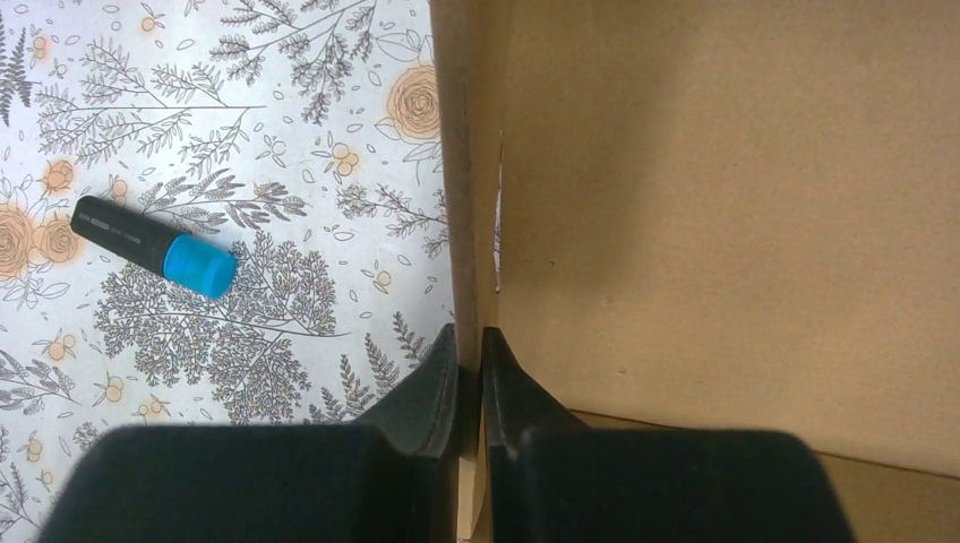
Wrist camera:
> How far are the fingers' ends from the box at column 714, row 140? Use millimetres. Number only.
108
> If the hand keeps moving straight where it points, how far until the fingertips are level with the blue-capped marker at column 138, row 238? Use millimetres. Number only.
104
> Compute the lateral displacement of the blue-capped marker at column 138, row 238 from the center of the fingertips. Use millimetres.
left by 186
